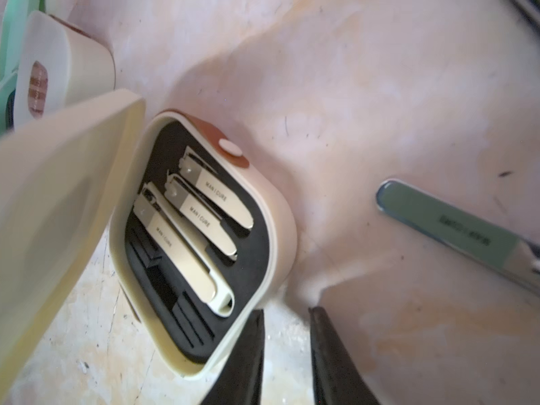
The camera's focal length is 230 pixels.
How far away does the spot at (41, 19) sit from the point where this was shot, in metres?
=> 0.193
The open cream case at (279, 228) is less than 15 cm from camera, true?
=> Yes
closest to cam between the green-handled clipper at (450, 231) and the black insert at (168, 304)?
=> green-handled clipper
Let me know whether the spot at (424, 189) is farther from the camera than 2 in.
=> Yes
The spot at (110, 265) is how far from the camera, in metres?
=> 0.198
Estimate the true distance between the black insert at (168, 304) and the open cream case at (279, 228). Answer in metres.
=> 0.082
